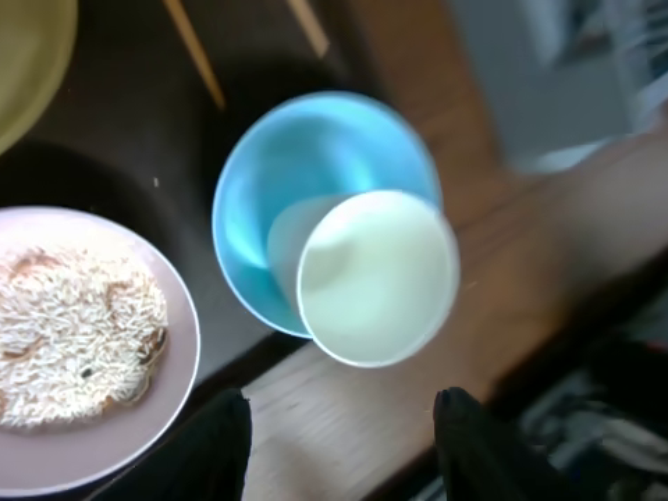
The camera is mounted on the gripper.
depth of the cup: 0.21 meters
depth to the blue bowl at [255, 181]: 0.24 meters
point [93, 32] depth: 0.21 meters
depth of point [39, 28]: 0.20 meters
